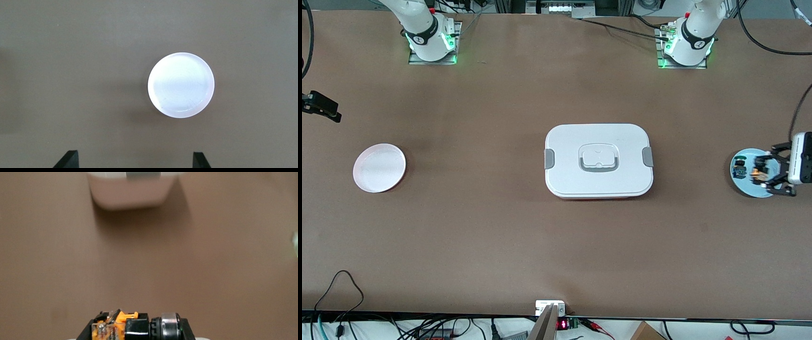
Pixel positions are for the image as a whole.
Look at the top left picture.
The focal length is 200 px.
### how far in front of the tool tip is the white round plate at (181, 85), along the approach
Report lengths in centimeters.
39.1 cm

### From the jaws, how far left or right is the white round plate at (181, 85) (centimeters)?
right by 10.3 cm

